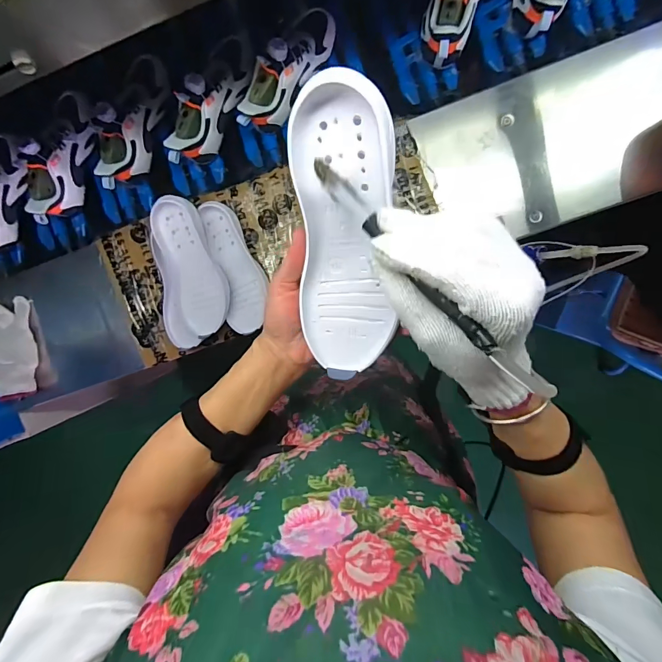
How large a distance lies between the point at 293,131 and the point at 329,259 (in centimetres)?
9.7

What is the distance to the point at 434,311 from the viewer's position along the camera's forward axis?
242 millimetres

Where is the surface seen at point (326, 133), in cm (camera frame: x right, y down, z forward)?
(-0.3, -14.2, 27.5)

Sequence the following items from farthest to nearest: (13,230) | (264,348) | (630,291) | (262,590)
(630,291) > (13,230) > (264,348) > (262,590)

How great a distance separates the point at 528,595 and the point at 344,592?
0.106 metres

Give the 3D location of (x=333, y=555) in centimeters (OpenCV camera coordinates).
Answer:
(0.1, 12.3, 21.0)

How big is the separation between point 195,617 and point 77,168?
716 millimetres

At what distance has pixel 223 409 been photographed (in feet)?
1.211

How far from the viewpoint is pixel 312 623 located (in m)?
0.178

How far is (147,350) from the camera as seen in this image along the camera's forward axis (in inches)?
26.70

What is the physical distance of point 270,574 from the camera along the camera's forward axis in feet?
0.669

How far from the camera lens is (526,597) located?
8.21 inches

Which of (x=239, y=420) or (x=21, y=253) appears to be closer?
(x=239, y=420)

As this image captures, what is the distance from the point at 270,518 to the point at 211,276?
457 mm

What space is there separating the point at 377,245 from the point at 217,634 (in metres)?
0.219

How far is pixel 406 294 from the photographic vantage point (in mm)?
243

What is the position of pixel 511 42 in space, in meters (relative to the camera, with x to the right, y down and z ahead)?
(0.285, -0.453, 0.604)

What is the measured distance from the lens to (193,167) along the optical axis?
664 millimetres

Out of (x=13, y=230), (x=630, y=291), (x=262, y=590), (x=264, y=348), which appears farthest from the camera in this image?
(x=630, y=291)

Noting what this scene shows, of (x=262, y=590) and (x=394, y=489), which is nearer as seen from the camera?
(x=262, y=590)

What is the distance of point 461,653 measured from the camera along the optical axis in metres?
0.170

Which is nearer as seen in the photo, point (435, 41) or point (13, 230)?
point (435, 41)

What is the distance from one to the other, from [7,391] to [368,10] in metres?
0.894
